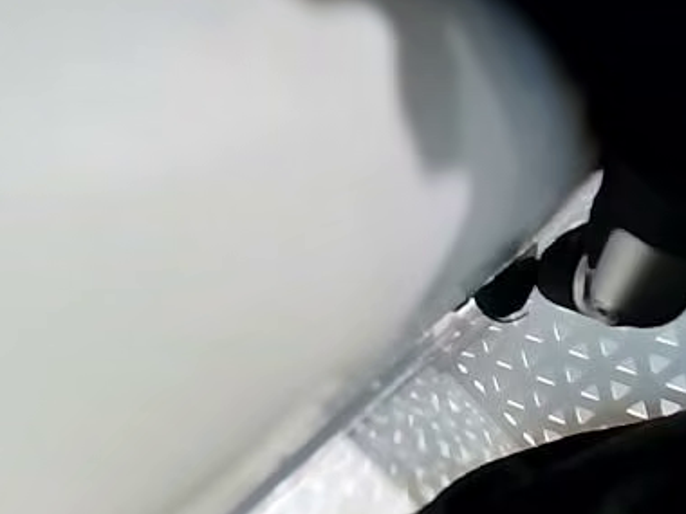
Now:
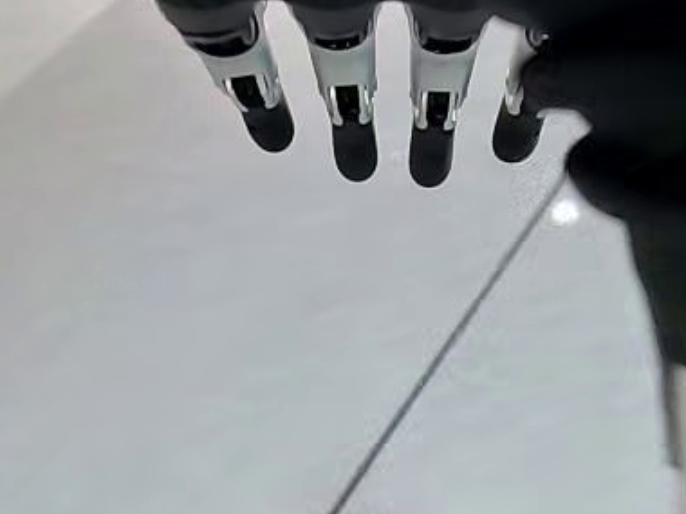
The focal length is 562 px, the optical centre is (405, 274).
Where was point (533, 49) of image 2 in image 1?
on the gripper
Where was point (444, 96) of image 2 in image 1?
moved
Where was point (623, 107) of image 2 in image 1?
on the gripper
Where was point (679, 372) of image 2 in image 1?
on the gripper
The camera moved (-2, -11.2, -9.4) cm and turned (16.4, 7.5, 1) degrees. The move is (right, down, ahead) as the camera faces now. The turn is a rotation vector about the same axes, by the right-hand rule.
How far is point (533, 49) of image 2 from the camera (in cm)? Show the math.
In image 1: it moves with the camera, so can't triangulate
Estimated depth ≈ 6.3 cm
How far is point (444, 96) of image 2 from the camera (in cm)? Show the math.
In image 1: it moved, so can't triangulate
Estimated depth ≈ 18.2 cm
